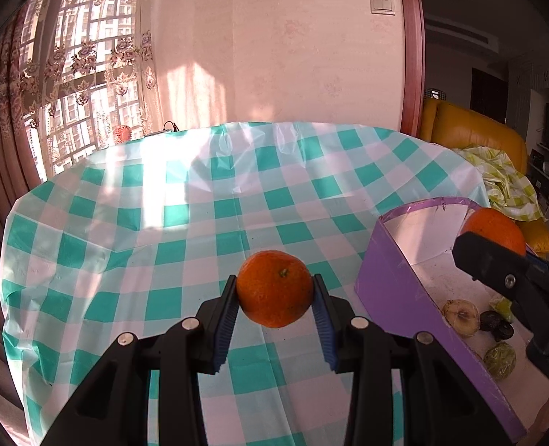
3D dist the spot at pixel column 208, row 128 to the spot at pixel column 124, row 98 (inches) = 35.7
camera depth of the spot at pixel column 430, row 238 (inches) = 12.2
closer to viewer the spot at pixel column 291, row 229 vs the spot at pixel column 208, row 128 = spot at pixel column 291, row 229
